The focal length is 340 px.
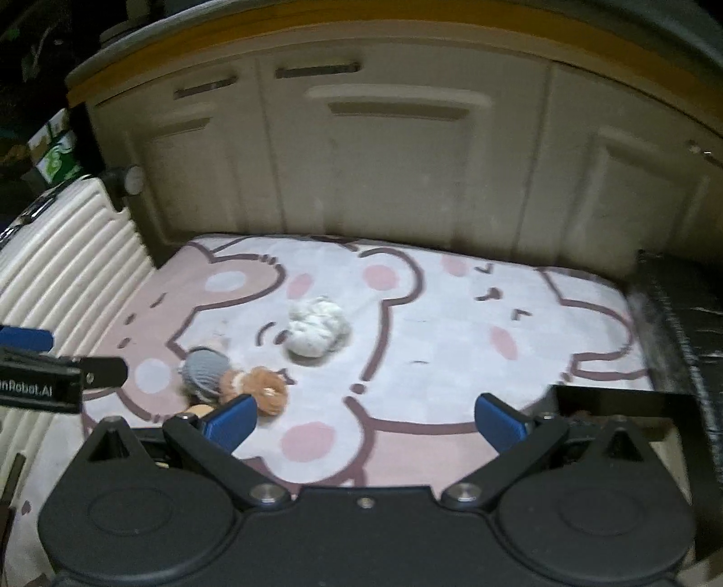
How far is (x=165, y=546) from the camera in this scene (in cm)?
3.6

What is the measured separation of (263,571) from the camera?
0.037 metres

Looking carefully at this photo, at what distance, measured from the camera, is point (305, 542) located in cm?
4.4

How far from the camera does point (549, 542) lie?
39mm

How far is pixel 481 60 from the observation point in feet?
1.214

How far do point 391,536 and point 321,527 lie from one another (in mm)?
12

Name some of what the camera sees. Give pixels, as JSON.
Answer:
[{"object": "black box", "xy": [633, 407]}]

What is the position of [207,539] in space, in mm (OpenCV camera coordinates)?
(-25, 36, 40)

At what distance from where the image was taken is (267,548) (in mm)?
42

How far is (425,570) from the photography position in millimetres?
38

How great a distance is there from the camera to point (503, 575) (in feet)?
0.115

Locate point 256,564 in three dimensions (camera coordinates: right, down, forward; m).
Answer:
(-0.016, 0.037, 0.038)

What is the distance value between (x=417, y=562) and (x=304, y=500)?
2.4cm
